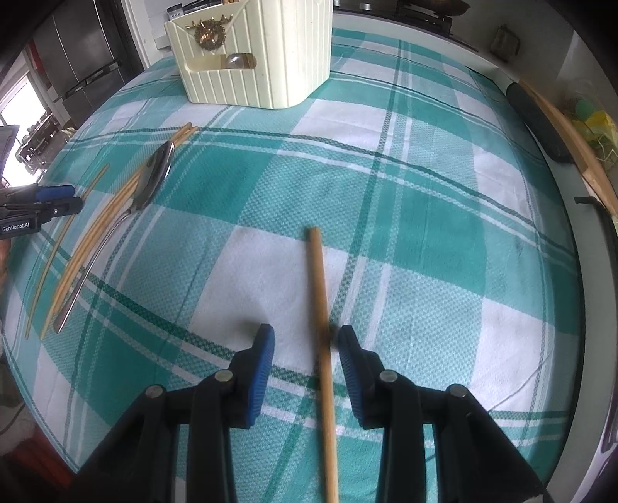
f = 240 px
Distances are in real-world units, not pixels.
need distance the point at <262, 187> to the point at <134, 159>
16.7 cm.
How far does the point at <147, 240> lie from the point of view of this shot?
15.1 cm.
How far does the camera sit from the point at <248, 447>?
10.2 cm.
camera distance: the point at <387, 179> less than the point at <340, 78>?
Yes.
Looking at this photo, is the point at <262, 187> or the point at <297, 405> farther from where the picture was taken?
The point at <262, 187>.
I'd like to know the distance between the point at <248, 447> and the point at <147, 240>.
15.7 cm.
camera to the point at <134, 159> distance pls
18.9 cm.
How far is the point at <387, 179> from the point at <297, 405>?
16.6 cm.
